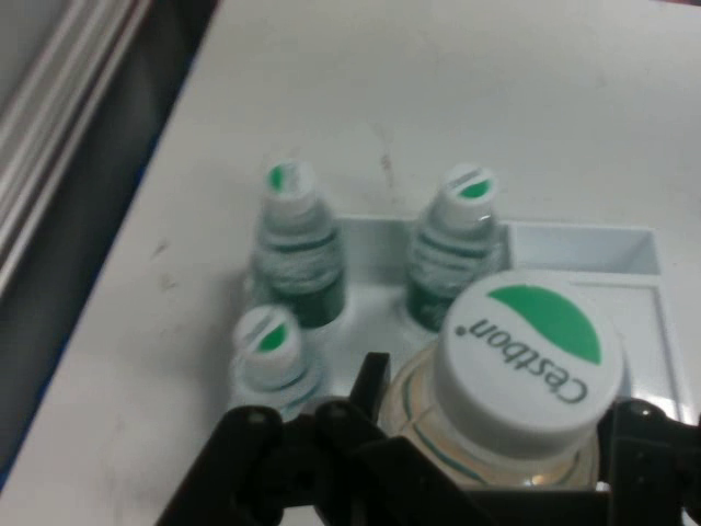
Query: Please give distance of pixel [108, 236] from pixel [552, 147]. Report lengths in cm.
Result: 58.8 centimeters
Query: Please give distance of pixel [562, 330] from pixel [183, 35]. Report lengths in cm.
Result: 106.3 centimeters
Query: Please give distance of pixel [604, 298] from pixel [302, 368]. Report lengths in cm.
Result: 23.0 centimeters
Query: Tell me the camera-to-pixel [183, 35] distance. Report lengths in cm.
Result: 107.4 centimeters
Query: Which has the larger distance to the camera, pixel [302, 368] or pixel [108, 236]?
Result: pixel [108, 236]
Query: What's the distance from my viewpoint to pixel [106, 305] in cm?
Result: 56.0 centimeters
